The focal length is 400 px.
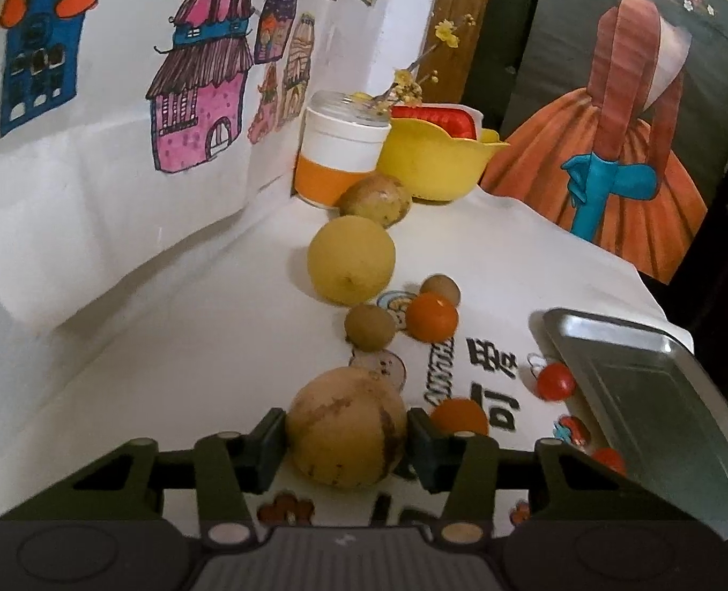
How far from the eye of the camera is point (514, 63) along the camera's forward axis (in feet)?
2.20

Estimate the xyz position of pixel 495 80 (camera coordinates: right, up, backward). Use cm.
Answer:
(27.2, 44.5, -70.0)

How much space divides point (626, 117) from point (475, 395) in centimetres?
81.8

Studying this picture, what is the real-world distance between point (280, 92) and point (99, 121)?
16.6 cm

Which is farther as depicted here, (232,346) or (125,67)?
(232,346)

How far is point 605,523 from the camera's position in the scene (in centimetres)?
5.3

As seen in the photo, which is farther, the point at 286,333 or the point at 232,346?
the point at 286,333

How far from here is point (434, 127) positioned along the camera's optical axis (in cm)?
37.4

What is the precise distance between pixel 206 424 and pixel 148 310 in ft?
0.27

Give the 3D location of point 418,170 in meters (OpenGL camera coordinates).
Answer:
(0.061, 0.139, -0.424)

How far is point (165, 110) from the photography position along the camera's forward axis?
158 mm

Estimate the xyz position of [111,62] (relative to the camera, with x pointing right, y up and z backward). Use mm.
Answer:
(-98, 96, -114)

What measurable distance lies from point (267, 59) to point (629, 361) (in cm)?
36.5

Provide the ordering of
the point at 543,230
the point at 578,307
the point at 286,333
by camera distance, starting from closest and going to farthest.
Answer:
the point at 286,333, the point at 578,307, the point at 543,230

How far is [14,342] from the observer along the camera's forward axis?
0.11 m

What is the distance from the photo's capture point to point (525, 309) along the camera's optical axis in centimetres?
31.9

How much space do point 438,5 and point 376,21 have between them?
0.349 feet

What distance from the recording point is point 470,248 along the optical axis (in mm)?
397

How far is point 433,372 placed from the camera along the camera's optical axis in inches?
8.86

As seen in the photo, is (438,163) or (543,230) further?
(543,230)

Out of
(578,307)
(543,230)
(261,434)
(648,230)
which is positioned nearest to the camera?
(261,434)

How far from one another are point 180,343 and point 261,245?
4.82 inches

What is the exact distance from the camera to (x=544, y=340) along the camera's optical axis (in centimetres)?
28.5
